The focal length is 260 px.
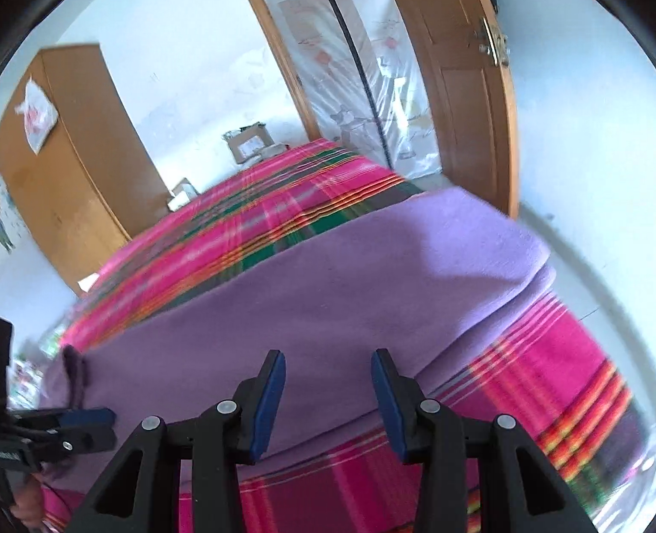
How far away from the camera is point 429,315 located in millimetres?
131

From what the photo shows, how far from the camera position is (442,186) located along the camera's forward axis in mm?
1631

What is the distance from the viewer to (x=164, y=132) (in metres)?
1.205

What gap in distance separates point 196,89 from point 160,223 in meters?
1.046

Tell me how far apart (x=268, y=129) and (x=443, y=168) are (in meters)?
1.243

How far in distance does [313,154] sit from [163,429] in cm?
53.0

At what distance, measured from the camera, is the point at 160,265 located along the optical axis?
369 mm

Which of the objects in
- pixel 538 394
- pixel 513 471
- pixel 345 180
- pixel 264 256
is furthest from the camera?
pixel 345 180

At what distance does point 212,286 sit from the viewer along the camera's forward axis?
254 millimetres

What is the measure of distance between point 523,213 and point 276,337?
4.868 feet

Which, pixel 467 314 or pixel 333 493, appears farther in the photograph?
pixel 467 314

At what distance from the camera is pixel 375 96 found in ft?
4.763

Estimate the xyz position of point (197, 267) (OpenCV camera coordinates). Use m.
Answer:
(-0.162, -0.001, 0.301)

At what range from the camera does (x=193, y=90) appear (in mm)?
1088

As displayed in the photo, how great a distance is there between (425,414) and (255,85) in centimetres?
154.3

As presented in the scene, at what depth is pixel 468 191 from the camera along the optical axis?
4.287 feet

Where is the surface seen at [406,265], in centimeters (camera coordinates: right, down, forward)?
(4.9, -0.1, 15.8)

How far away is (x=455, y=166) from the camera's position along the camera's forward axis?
1.425 metres

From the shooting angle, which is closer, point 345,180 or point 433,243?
point 433,243

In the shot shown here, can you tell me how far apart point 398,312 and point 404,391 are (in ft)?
0.198

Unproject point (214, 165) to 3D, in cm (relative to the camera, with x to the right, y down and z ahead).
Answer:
(-67.3, -61.2, 139.1)

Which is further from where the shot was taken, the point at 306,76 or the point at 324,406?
the point at 306,76

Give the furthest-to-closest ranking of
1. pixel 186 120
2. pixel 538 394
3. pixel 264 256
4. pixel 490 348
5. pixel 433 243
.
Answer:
pixel 186 120, pixel 264 256, pixel 433 243, pixel 490 348, pixel 538 394
